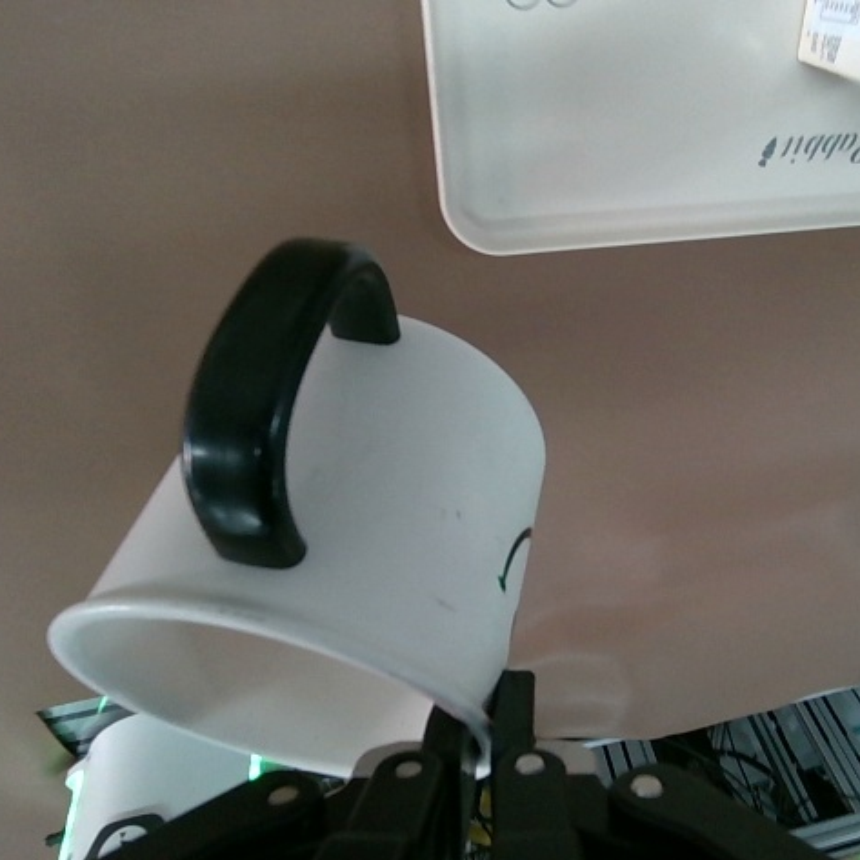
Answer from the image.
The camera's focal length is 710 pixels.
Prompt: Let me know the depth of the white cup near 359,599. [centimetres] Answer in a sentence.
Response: From the lens, the white cup near 359,599 is about 13.0 centimetres away.

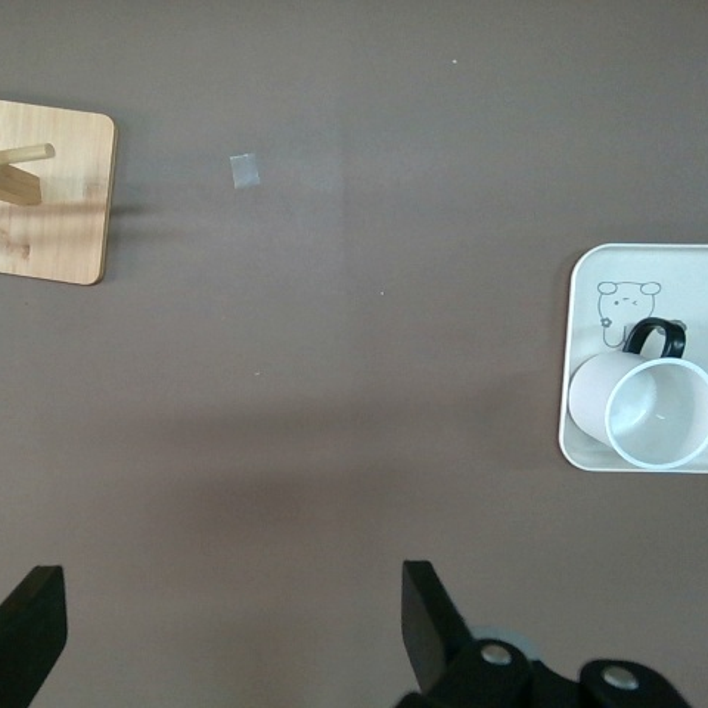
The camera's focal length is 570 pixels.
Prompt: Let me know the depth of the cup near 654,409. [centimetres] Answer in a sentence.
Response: From the lens, the cup near 654,409 is about 55.5 centimetres away.

